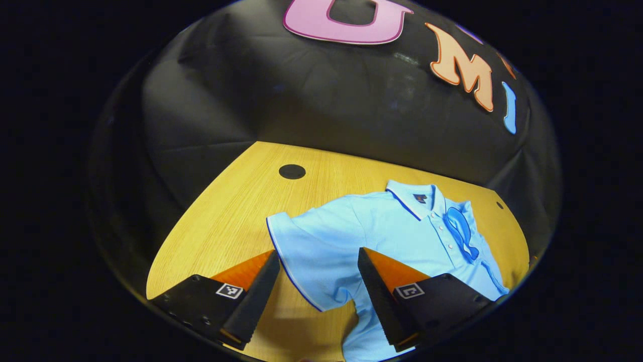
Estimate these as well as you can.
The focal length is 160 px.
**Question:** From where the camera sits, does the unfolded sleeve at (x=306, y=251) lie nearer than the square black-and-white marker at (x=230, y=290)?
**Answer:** no

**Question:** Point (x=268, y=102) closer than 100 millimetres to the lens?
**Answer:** no

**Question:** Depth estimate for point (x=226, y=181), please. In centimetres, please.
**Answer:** 24.3 centimetres

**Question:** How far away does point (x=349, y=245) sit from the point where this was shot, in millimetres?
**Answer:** 184 millimetres

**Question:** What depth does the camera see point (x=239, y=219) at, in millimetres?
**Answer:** 186 millimetres

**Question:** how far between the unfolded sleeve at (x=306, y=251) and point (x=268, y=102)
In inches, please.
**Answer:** 14.2 inches

